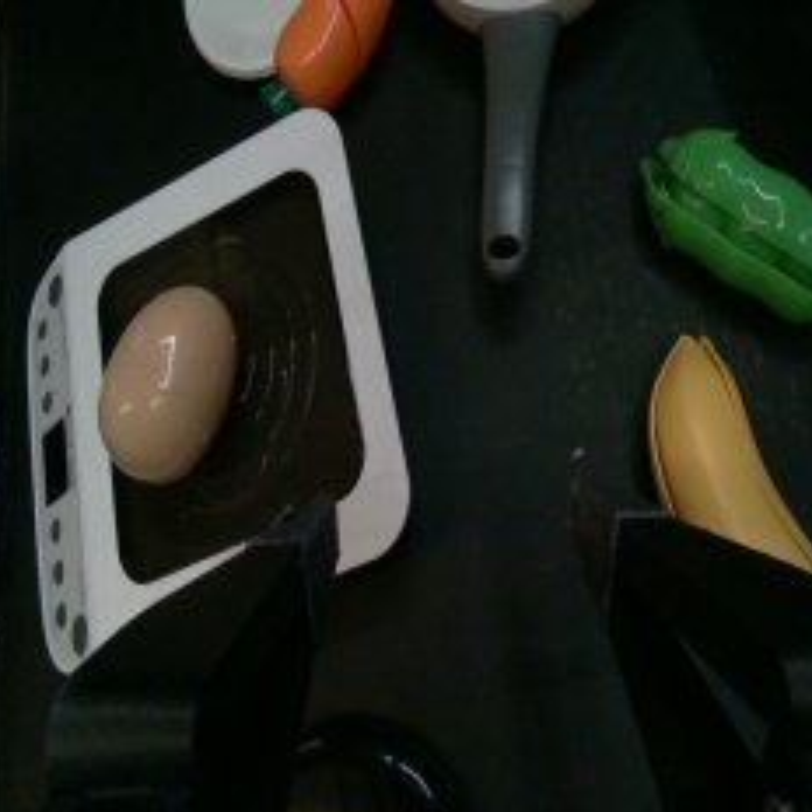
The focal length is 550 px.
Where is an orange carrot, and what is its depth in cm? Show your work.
Location: (334, 36)
Edge pixels: (274, 54), (372, 54)
Apparent span = 372 − 274 = 98 px
Actual span ≈ 4.4 cm
Distance from the camera = focal length × actual span ÷ apparent span = 550 × 4.4 ÷ 98 = 24.7 cm
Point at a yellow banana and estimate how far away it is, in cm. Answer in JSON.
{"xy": [726, 456], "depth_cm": 17.6}
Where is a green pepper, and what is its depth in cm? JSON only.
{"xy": [768, 218], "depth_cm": 18.8}
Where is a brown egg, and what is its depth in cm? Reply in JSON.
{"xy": [166, 379], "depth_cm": 19.8}
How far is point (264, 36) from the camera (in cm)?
26.5
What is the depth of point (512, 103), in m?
0.218
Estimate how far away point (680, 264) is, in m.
0.219
